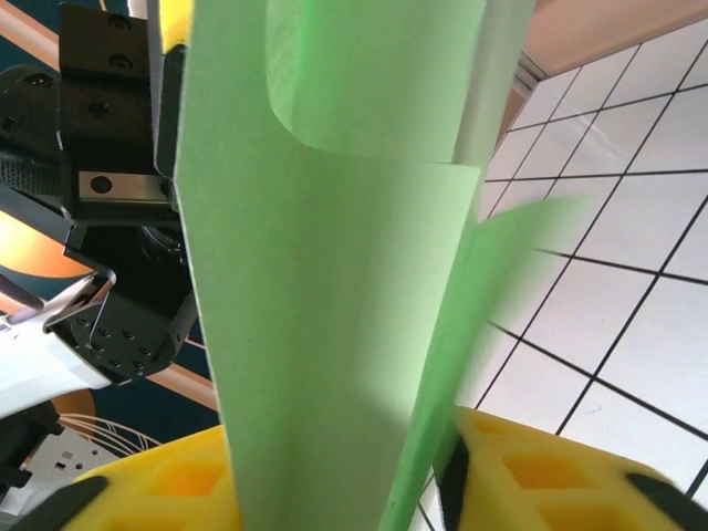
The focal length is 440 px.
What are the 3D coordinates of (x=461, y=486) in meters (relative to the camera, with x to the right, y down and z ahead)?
(0.019, 0.038, 0.076)

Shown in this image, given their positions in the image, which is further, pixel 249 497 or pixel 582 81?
pixel 582 81

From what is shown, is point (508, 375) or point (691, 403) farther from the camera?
point (508, 375)

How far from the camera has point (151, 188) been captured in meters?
0.146

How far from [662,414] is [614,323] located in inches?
3.43

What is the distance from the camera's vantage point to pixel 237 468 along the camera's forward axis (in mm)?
63

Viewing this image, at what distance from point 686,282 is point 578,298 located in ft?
0.308

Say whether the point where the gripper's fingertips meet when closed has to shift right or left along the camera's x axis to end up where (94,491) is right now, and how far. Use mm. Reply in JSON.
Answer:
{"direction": "left", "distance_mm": 39}

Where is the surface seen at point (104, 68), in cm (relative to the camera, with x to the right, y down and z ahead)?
(-7.9, -6.4, 13.8)

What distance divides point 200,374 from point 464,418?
717 millimetres

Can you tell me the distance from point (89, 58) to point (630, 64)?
0.615 m

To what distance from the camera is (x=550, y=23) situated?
64.0 cm

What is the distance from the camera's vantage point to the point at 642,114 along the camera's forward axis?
470mm

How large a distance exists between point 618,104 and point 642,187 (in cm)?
15.9

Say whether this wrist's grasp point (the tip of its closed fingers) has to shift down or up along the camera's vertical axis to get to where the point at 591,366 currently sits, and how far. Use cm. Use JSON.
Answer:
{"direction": "down", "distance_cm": 4.6}

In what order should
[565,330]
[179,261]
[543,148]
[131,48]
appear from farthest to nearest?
[543,148] → [565,330] → [179,261] → [131,48]

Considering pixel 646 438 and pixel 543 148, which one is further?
pixel 543 148

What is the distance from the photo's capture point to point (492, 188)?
0.673 metres

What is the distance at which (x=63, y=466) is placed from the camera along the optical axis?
15.31 inches

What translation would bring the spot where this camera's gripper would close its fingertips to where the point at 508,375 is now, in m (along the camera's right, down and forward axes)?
(0.153, 0.071, 0.344)

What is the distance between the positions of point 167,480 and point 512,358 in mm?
423

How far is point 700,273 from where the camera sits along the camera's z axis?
1.061ft

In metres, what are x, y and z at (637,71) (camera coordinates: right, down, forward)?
(0.340, -0.238, 0.517)

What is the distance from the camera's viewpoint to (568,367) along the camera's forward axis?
0.380 m

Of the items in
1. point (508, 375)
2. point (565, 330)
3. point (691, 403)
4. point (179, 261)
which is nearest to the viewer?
point (179, 261)

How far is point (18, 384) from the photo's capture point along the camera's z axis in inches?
11.22

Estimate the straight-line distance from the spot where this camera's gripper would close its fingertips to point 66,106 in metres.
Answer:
0.131
